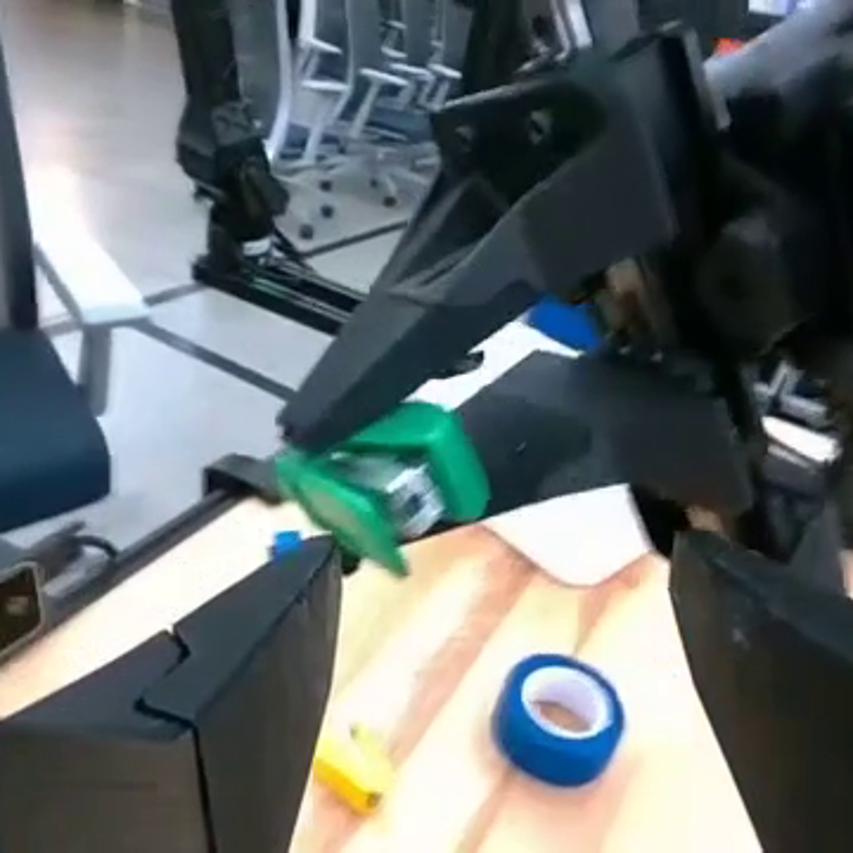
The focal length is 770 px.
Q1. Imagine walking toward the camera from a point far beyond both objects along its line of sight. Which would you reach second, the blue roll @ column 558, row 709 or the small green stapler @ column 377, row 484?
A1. The small green stapler.

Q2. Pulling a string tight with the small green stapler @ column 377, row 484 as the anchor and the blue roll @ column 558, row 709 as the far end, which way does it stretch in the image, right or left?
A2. Right.

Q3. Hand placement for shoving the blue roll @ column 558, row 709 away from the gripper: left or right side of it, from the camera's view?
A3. Left.

